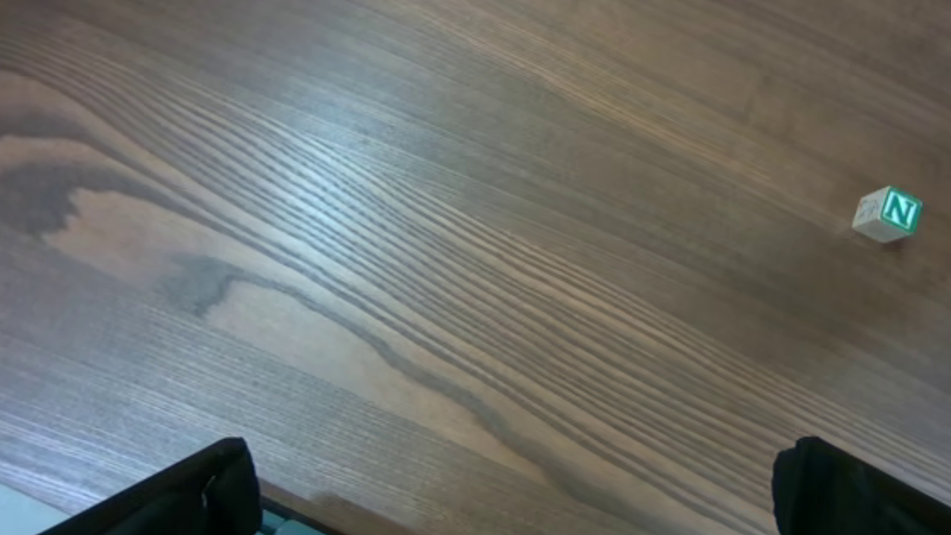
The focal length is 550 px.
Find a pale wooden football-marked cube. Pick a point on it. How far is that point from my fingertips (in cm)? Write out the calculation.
Where the fingertips would meet: at (520, 468), depth ≈ 9.5 cm
Pale wooden football-marked cube: at (887, 214), depth ≈ 40.9 cm
Forward = object depth - fingertip depth = 40.9 - 9.5 = 31.4 cm
Right of the fingertips ≈ 27.2 cm
Down from the fingertips ≈ -7.9 cm
Straight-line distance = √(forward² + right² + down²) = √(31.4² + 27.2² + (-7.9)²) = 42.3 cm
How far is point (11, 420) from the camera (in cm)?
35.7
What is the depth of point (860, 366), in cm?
41.8
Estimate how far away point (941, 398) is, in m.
0.419
